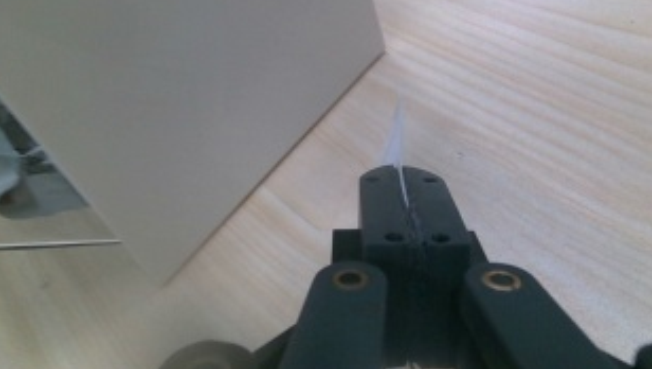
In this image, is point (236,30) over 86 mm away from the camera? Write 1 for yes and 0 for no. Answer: 1
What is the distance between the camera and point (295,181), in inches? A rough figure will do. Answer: 7
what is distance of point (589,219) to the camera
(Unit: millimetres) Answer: 130
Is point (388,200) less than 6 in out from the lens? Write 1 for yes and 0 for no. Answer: 1
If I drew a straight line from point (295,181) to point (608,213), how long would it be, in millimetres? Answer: 103
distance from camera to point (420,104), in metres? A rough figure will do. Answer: 0.17
